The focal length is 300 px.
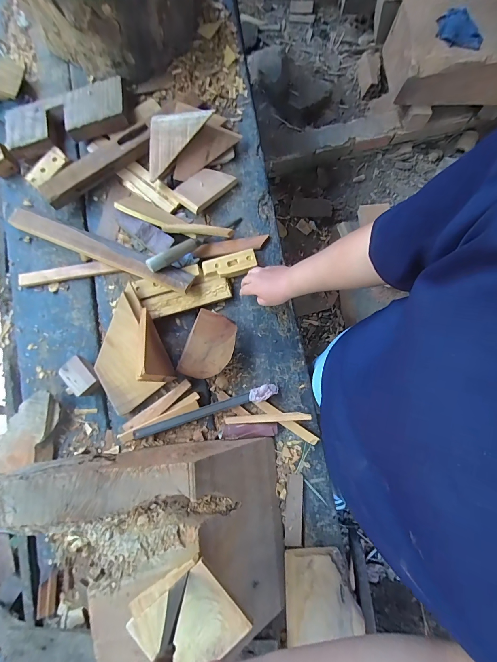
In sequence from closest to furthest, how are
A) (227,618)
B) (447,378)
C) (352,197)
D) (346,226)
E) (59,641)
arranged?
(447,378) < (227,618) < (59,641) < (346,226) < (352,197)

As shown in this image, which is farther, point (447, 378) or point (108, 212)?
point (108, 212)

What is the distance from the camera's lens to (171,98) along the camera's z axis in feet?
2.509

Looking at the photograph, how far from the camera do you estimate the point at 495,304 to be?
160mm

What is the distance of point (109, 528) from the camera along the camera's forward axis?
0.491 m

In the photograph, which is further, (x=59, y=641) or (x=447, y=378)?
(x=59, y=641)

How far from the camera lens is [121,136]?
2.320 ft

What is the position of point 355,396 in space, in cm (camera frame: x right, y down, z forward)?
(11.6, 7.2, 33.0)

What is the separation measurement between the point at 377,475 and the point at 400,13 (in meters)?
1.627

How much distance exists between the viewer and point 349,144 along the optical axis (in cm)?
126.1

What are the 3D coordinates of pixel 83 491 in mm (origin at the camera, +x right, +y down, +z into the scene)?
(-269, 261, 491)

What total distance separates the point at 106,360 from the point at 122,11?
2.319 ft

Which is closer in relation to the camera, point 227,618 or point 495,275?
point 495,275

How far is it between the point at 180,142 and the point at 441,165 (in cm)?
122.4

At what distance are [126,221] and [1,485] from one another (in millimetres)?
546

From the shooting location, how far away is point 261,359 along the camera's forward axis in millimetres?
672

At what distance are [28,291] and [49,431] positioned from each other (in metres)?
0.328

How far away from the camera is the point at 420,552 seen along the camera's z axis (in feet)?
0.649

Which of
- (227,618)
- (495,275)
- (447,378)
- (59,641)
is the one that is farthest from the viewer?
(59,641)

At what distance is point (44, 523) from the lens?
0.492 m

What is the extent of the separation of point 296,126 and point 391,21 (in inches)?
18.65

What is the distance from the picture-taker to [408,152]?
131.7 cm

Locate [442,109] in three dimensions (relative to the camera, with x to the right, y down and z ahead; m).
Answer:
(0.753, -0.861, 1.175)
